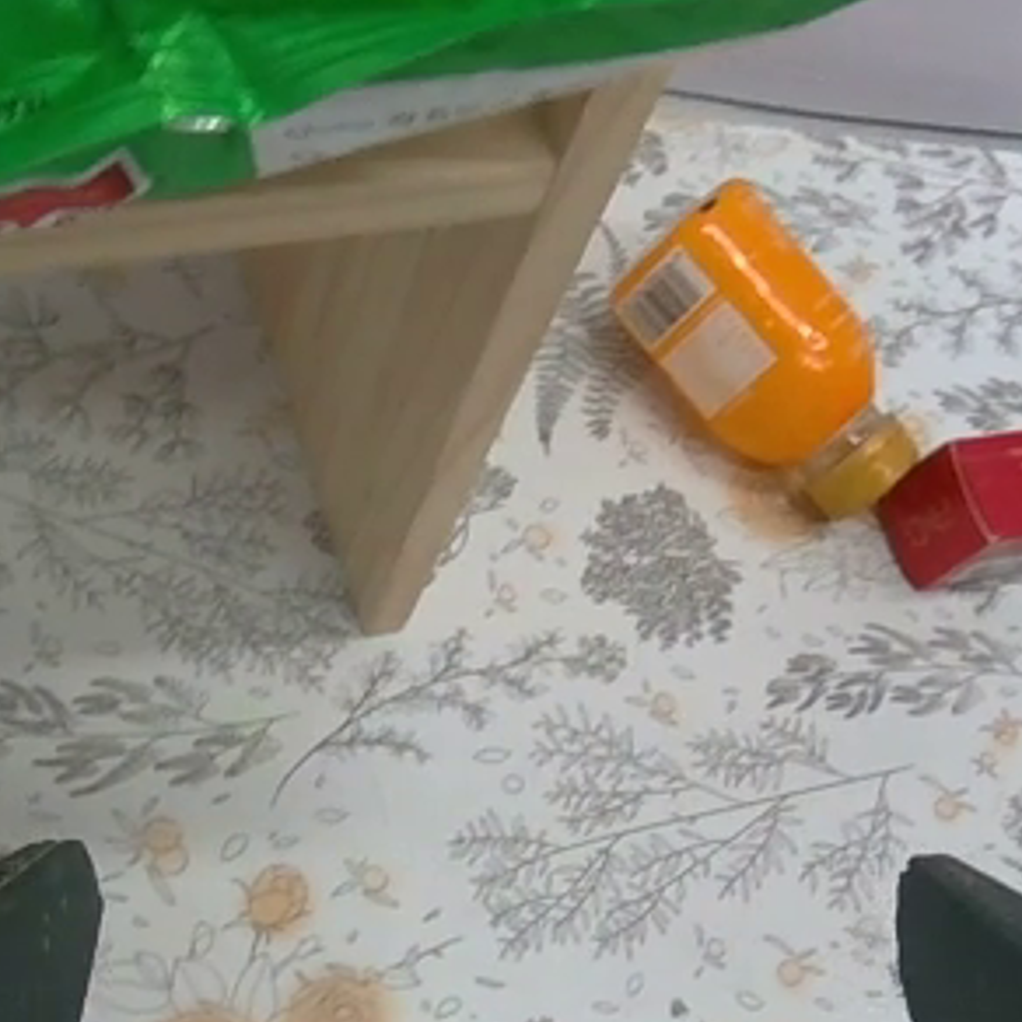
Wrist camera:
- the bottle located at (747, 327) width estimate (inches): 2.4
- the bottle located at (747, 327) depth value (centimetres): 45.9
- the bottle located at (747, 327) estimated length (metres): 0.116
